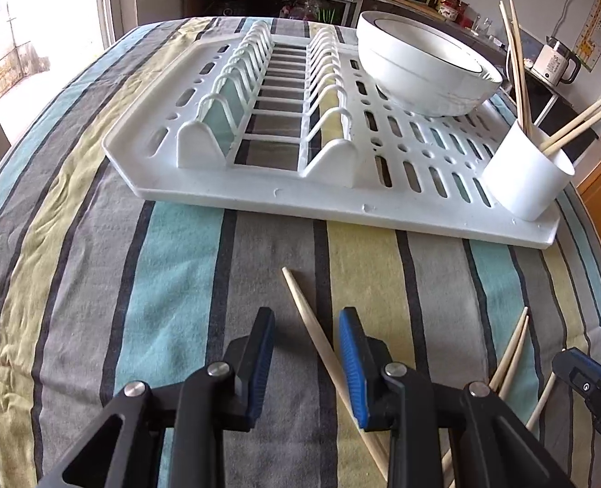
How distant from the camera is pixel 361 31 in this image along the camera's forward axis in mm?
197

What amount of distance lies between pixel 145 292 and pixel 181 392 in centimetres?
7.5

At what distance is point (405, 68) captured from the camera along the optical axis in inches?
7.26

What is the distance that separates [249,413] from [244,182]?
0.120 metres

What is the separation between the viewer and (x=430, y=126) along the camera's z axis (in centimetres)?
23.5

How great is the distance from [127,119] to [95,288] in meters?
0.129

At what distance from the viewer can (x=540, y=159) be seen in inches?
5.51

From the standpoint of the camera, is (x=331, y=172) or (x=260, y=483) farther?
(x=331, y=172)

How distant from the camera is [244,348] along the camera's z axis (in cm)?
9.3

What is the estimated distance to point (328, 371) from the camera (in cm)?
11.9

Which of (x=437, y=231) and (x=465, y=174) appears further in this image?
(x=465, y=174)

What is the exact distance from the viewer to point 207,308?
127mm

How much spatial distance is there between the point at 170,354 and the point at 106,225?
0.290 ft

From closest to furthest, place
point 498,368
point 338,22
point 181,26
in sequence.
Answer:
point 498,368 < point 181,26 < point 338,22

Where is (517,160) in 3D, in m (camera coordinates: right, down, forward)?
(0.164, -0.063, 0.160)

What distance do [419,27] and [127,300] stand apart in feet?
1.223

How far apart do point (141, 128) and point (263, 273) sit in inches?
5.63

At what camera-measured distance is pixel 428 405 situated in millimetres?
59

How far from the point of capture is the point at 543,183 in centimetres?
14.9

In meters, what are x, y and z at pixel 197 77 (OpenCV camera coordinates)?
(-0.098, -0.157, 0.220)

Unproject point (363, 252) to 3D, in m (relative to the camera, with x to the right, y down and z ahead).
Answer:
(0.035, 0.005, 0.156)

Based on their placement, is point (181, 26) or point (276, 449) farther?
point (181, 26)

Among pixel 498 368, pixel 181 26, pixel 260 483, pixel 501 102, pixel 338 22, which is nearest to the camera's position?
pixel 260 483
